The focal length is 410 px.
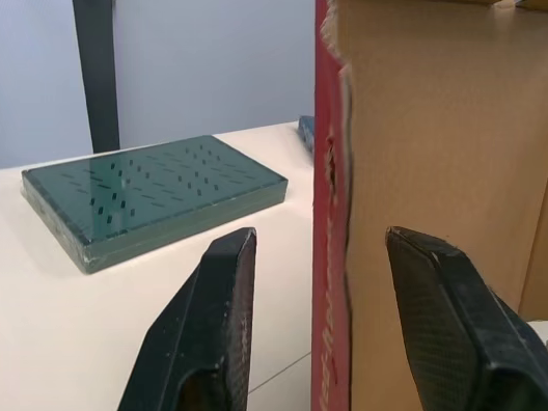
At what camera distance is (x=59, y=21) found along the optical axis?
1.980 feet

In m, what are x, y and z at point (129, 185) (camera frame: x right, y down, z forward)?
(-0.147, -0.021, 0.422)

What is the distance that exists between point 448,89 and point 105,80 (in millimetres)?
651

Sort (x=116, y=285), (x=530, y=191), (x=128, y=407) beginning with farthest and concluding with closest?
1. (x=116, y=285)
2. (x=530, y=191)
3. (x=128, y=407)

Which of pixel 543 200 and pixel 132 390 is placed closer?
pixel 132 390

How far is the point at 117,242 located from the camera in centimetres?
35.4

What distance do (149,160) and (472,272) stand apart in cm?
44.8

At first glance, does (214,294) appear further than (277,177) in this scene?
No

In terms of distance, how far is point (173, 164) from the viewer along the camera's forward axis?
47.5 cm

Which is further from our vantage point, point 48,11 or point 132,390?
point 48,11

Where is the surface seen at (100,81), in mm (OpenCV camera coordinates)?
(-285, -204, 676)

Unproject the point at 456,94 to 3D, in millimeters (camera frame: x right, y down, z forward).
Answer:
(71, -43, 157)

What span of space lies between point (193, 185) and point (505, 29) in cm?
32.8

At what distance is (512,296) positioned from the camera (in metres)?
0.27

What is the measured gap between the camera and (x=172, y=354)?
0.06 meters

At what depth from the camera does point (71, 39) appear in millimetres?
625

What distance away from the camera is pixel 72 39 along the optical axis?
626mm

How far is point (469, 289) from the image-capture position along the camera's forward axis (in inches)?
2.59

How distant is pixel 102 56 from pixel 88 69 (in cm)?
2.9

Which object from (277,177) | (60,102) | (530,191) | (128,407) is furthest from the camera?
(60,102)

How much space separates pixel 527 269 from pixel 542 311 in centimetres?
3.6

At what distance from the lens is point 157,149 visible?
1.649ft

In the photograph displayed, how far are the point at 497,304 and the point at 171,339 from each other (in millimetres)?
52
